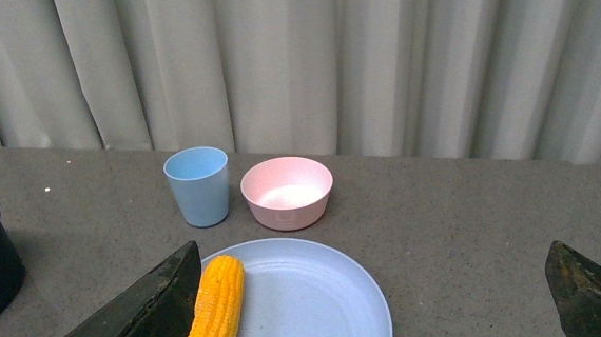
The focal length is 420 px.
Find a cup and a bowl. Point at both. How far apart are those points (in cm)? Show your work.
Cup: pixel (201, 179), depth: about 48.9 cm
Bowl: pixel (286, 189), depth: about 59.5 cm
Offset in the image plane: about 8.9 cm
Depth offset = 59.5 - 48.9 = 10.6 cm
Straight-line distance = sqrt(offset in the image plane^2 + depth offset^2) = sqrt(8.9^2 + 10.6^2) = 13.8 cm
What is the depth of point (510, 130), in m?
0.667
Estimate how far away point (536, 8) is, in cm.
57.7
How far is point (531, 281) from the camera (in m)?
0.453
